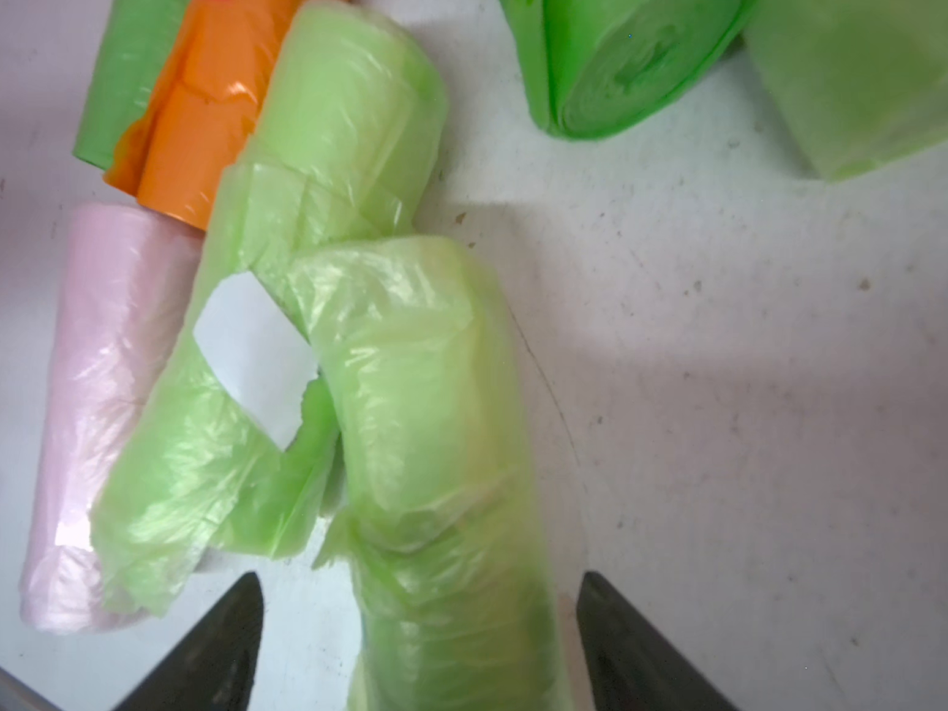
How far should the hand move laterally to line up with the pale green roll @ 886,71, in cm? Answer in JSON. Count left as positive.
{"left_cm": -8}

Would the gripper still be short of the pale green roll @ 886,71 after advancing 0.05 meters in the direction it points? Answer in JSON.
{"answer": false}

